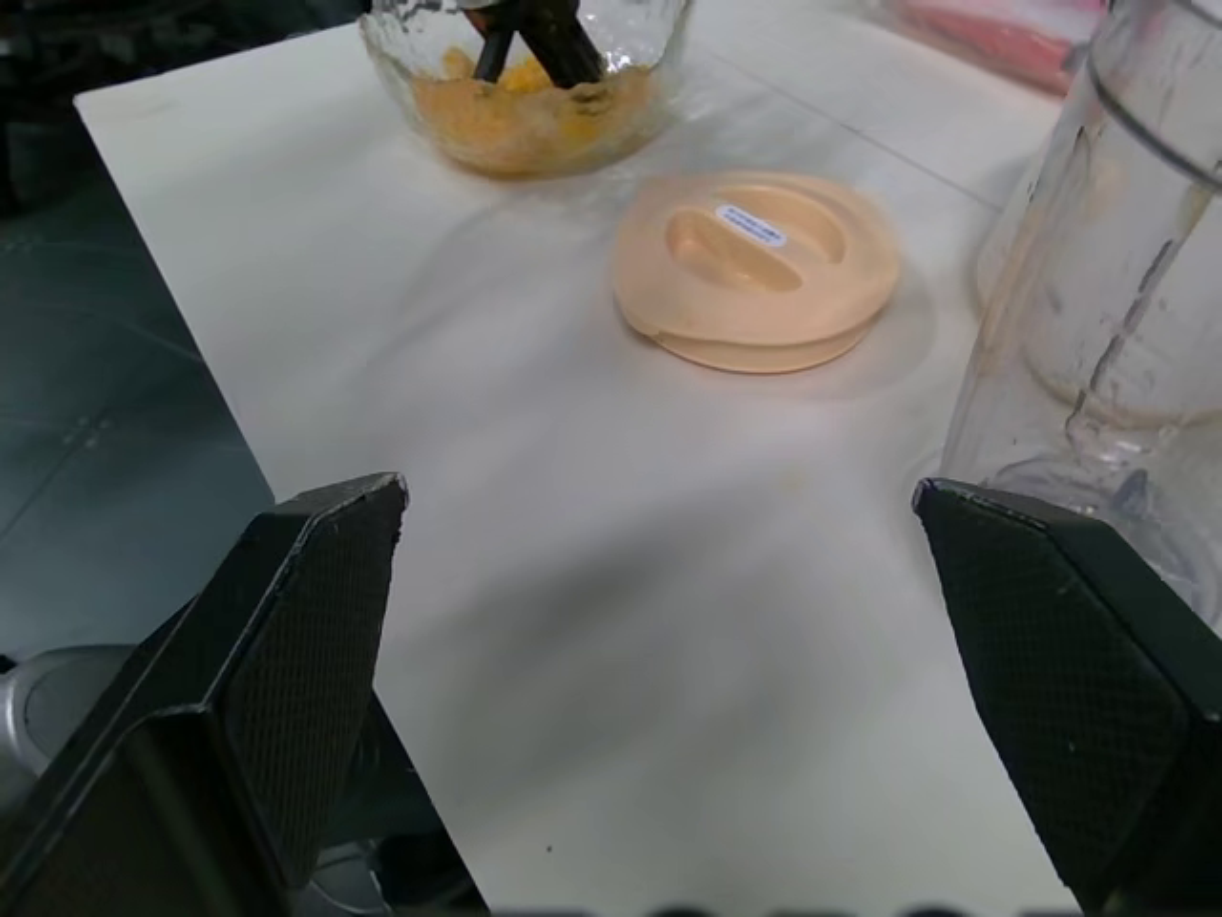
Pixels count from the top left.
Prompt: Planning a pinch grasp: is the peach-coloured lid narrower than the 200 millimetres finger gap? Return JSON.
Response: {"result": true}

